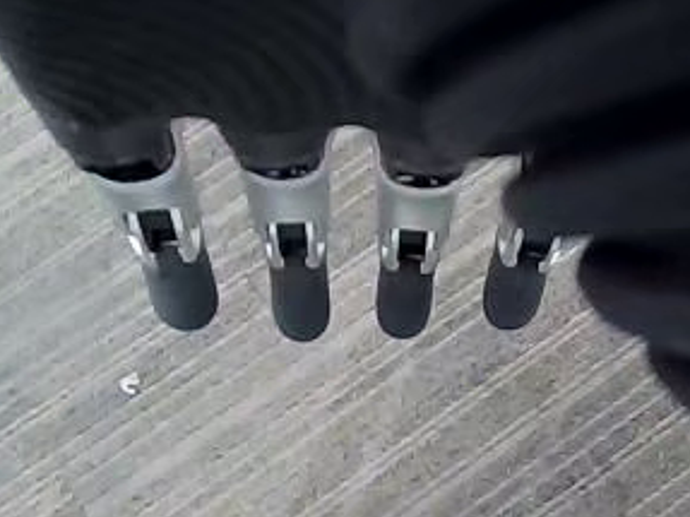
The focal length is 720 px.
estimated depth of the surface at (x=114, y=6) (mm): 85
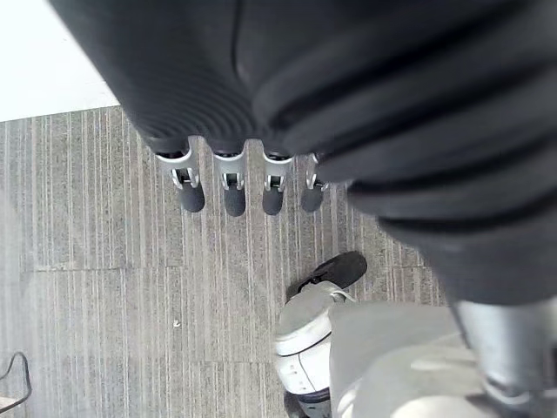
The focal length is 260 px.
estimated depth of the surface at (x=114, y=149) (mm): 565
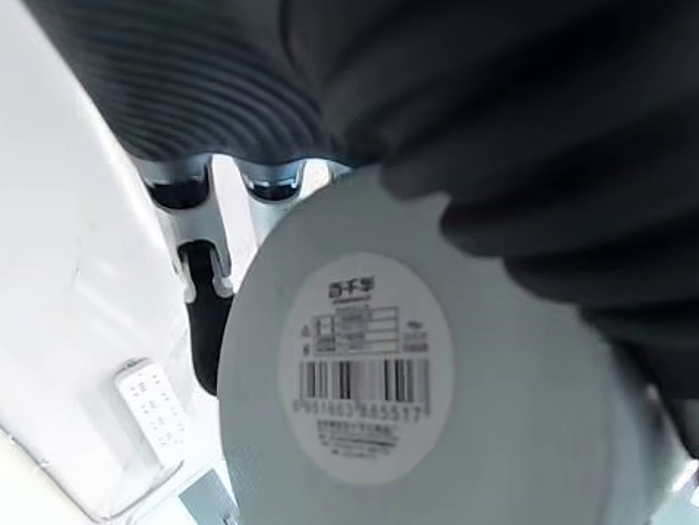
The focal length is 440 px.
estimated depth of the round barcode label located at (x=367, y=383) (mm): 89
